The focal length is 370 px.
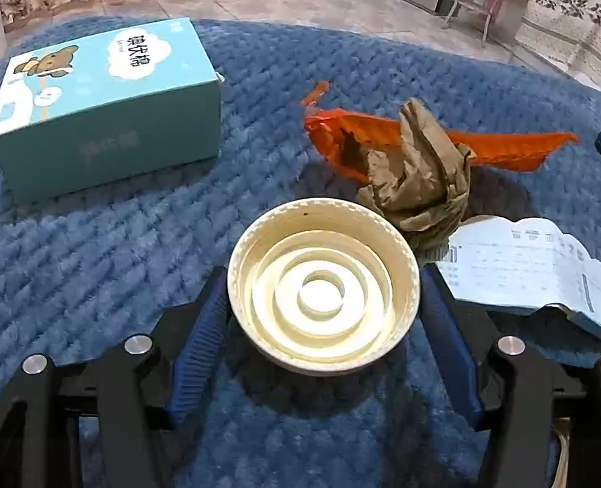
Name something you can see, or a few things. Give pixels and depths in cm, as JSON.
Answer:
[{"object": "open booklet", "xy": [535, 273], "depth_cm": 14.2}, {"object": "blue blanket", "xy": [22, 310], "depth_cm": 11.6}, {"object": "cream round lid", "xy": [324, 298], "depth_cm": 12.4}, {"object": "orange wrapper", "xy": [505, 147], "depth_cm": 14.5}, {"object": "brown paper wad", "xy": [420, 177], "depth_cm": 12.6}, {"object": "teal carton", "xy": [106, 116], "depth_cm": 13.2}]

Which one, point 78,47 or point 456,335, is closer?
point 456,335

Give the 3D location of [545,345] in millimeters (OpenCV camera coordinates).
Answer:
(108, 51, 138)

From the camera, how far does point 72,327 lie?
0.389 ft

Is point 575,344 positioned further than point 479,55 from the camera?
No

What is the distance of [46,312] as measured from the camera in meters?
0.12

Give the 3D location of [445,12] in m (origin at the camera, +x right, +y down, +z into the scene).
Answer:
(1.030, -1.610, 2.132)

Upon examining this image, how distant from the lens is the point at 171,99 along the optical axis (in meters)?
0.14

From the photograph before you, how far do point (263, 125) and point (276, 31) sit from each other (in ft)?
0.41

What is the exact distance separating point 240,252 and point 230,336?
0.03 meters

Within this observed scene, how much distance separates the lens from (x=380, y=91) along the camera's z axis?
0.764 feet

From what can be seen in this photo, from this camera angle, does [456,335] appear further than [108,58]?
No

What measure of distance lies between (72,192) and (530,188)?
258 mm

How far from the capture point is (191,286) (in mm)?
139

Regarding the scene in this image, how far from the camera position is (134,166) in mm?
160

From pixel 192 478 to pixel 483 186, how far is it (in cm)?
20.1

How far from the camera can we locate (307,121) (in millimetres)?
154

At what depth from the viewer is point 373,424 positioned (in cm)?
11.7
